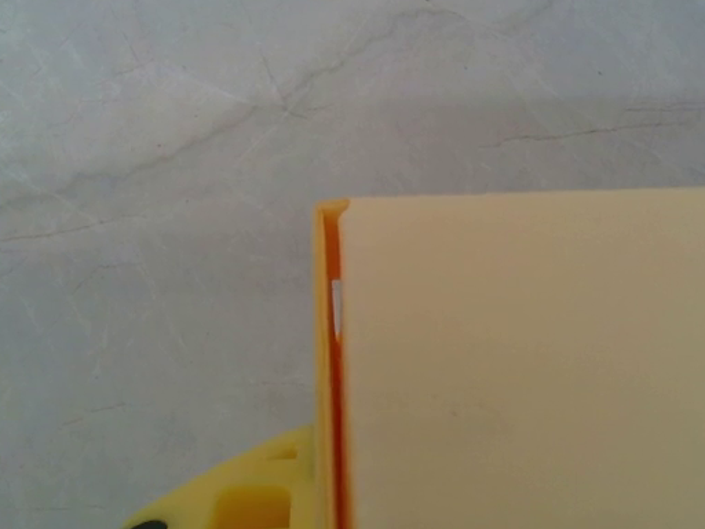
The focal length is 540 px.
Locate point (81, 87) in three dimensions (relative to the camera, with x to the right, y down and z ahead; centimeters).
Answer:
(-9.2, -6.0, 18.1)

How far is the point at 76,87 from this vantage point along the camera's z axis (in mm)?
181

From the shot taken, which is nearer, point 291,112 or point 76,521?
point 76,521

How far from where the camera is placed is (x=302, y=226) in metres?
0.17

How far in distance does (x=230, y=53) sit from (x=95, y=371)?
11.5 cm

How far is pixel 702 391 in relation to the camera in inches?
1.90

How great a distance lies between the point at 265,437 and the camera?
0.486 feet

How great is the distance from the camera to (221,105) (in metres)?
0.18

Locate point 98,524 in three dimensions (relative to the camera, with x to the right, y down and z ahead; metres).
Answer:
(-0.066, 0.068, 0.140)

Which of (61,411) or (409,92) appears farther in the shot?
(409,92)

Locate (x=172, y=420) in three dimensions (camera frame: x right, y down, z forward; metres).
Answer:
(-0.050, 0.043, 0.149)

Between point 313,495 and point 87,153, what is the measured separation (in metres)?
0.15

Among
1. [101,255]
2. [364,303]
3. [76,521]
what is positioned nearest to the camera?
[364,303]

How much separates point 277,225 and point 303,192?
14mm

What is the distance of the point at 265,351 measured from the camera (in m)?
0.16

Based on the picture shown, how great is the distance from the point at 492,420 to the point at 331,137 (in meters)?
0.14

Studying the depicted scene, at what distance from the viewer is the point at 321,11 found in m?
0.20

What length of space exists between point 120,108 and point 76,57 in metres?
0.03

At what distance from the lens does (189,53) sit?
18.7 centimetres

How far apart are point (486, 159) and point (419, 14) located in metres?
0.06

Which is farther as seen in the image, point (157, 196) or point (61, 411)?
point (157, 196)

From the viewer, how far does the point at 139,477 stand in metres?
0.14

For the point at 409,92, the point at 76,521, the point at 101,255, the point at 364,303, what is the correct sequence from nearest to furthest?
the point at 364,303, the point at 76,521, the point at 101,255, the point at 409,92
